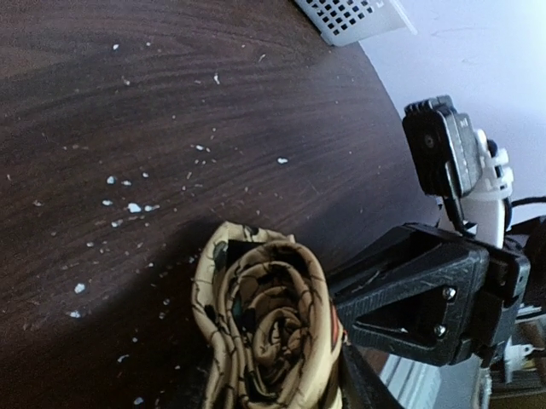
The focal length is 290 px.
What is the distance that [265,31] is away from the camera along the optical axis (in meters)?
0.227

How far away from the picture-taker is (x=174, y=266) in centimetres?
11.5

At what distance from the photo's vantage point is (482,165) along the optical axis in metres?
0.126

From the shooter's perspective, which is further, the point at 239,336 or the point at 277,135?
the point at 277,135

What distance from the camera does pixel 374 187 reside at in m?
0.279

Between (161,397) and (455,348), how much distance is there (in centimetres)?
14.4

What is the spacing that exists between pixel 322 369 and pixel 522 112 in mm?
570

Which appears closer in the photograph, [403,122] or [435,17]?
[403,122]

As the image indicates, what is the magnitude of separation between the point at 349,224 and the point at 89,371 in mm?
197

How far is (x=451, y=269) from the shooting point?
11.6 cm

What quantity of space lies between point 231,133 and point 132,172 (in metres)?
0.067

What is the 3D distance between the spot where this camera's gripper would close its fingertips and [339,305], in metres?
0.038

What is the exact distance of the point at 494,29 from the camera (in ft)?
1.123

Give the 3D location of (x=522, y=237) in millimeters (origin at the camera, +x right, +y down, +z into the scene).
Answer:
(198, 20, 177)

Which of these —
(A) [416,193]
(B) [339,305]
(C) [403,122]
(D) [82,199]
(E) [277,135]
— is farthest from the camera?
(A) [416,193]

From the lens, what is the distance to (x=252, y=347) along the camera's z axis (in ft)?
0.276

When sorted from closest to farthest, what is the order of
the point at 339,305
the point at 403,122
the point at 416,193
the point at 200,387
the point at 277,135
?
the point at 200,387 < the point at 339,305 < the point at 403,122 < the point at 277,135 < the point at 416,193

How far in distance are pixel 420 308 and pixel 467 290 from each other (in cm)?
2.9

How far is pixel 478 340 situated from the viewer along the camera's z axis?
118mm

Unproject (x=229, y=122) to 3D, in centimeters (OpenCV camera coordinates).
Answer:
(-3.1, -5.4, 16.2)

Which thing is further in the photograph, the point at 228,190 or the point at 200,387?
the point at 228,190

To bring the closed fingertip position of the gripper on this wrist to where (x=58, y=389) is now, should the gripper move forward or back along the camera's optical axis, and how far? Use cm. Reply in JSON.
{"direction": "back", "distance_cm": 2.8}

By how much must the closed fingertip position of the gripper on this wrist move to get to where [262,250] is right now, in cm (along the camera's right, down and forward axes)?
(-0.8, -3.8, 1.4)

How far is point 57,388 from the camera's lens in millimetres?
65

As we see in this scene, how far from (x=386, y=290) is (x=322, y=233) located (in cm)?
8.1

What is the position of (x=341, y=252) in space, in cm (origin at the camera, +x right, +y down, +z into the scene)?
(4.4, 2.9, 20.4)

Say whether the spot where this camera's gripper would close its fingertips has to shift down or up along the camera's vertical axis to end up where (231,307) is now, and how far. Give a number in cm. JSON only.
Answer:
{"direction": "up", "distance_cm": 2.0}
